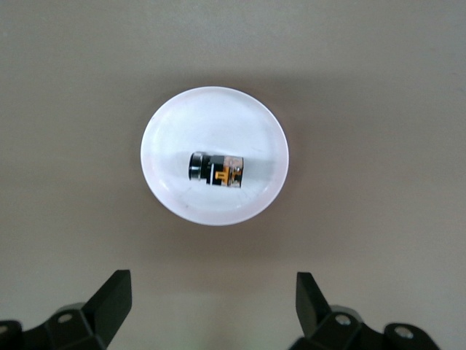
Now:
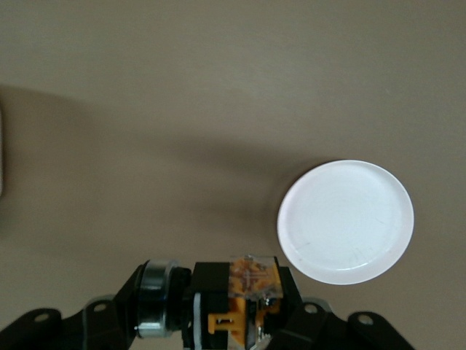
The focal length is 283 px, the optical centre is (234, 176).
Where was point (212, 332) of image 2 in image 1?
moved
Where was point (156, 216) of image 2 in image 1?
[24, 193]
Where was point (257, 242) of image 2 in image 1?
[136, 198]
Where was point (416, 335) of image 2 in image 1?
[321, 254]
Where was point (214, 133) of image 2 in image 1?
[44, 89]
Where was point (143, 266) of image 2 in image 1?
on the gripper
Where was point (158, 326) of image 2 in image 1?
moved
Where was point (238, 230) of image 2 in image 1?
[112, 189]
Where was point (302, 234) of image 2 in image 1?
[178, 180]
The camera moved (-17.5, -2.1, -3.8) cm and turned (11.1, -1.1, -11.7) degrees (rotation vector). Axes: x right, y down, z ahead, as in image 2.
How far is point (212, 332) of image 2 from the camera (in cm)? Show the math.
Match in image 1: it moved, so can't triangulate
Depth by eye ≈ 11.6 cm
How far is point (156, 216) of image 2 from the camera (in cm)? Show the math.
Match in image 1: (24, 193)
Lens distortion: small
With the camera's turn undone = (24, 193) rotated by (-11.1, 1.1, 11.7) degrees = (24, 205)
Shift in x = 24 − 156 = -132 px
Pixels from centre = 24 − 234 = -210 px
Depth = (focal length × move right − pixels from centre × move ahead) / shift = (283 × (-17.5) − (-210) × (-3.8)) / (-132) = (-4952.5 − 798) / (-132) = -5750.5 / (-132) = 43.6 cm
